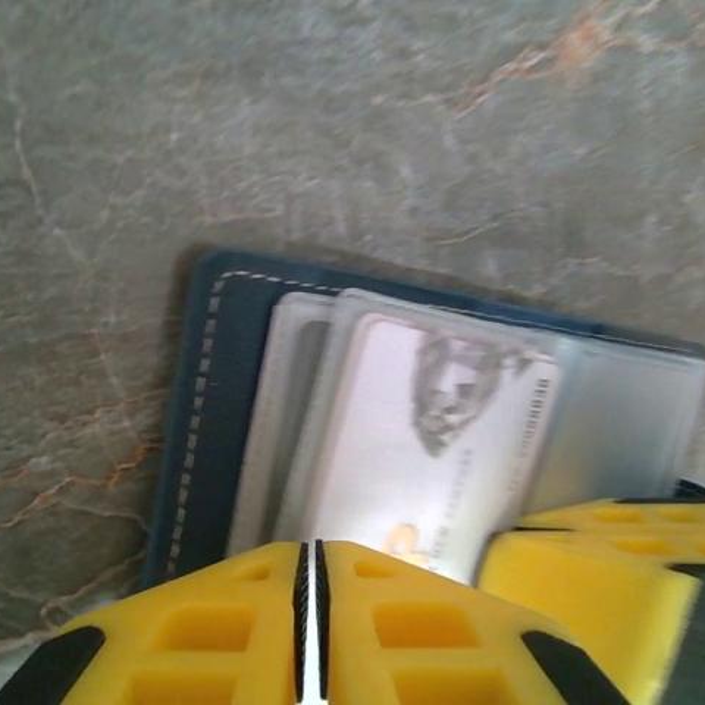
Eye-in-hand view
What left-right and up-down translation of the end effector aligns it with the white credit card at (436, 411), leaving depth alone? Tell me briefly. 24 millimetres right and 14 millimetres up, then it's aligned.
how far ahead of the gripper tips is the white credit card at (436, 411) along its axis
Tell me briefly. That'd be 26 millimetres.
